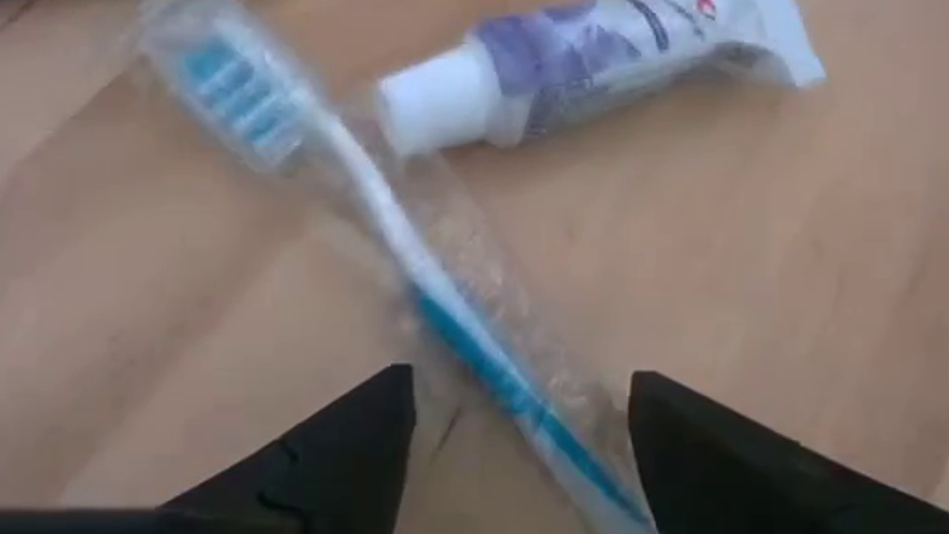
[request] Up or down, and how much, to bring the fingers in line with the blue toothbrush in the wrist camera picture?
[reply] 3.3 centimeters up.
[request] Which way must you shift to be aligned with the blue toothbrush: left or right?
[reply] left
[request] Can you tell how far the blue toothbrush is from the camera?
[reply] I'd estimate 11.8 centimeters.
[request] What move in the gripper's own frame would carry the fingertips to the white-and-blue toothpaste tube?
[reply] I'd say 1.4 centimeters right, 5.6 centimeters up and 3.0 centimeters forward.
